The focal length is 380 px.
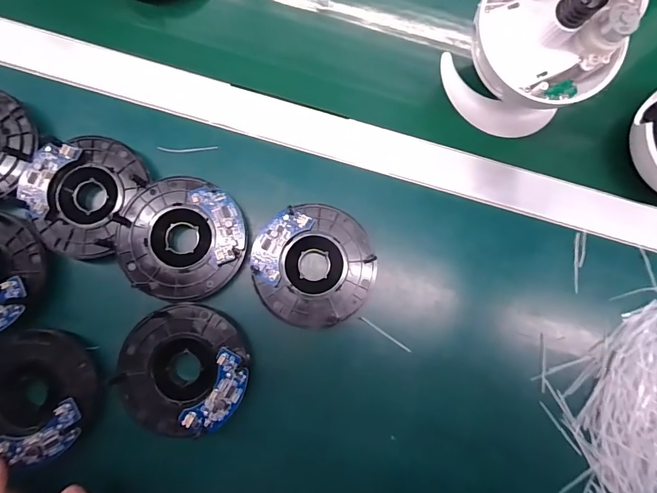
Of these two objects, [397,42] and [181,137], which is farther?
[397,42]

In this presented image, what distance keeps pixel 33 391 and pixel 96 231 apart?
0.14m

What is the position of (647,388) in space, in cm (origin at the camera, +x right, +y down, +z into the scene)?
(27.3, 12.1, 32.4)

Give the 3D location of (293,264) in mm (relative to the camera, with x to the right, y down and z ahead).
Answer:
(-30, 16, 320)

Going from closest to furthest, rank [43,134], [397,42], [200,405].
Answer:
1. [200,405]
2. [43,134]
3. [397,42]

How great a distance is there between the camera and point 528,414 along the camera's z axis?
32.9 centimetres

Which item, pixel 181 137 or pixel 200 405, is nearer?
pixel 200 405

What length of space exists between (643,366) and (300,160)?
354mm

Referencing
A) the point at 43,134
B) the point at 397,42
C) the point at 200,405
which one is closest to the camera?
the point at 200,405

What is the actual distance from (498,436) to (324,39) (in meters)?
0.42

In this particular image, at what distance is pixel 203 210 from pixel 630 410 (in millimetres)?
403

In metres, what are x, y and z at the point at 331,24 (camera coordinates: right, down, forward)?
(0.003, -0.230, 0.392)

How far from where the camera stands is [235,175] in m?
0.35

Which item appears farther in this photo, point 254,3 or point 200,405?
point 254,3

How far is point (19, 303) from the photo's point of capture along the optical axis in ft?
0.98

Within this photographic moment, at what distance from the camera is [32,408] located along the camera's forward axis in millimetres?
304

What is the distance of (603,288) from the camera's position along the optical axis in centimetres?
34.5

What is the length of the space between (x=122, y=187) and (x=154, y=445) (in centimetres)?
22.6

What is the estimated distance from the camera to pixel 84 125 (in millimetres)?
338

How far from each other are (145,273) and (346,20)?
0.31 meters

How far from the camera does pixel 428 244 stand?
0.34m

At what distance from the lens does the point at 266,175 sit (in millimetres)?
350

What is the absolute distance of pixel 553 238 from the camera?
34.5 cm
